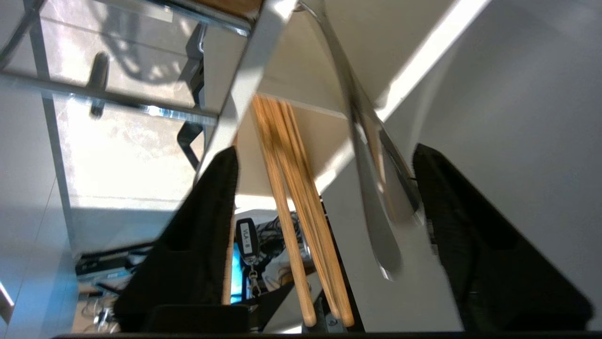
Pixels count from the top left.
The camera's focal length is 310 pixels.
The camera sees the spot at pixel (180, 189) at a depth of 109 cm.
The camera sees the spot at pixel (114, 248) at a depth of 129 cm.
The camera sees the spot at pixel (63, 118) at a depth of 75 cm.
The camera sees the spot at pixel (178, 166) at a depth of 99 cm.
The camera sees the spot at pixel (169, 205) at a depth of 115 cm.
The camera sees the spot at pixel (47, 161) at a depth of 76 cm.
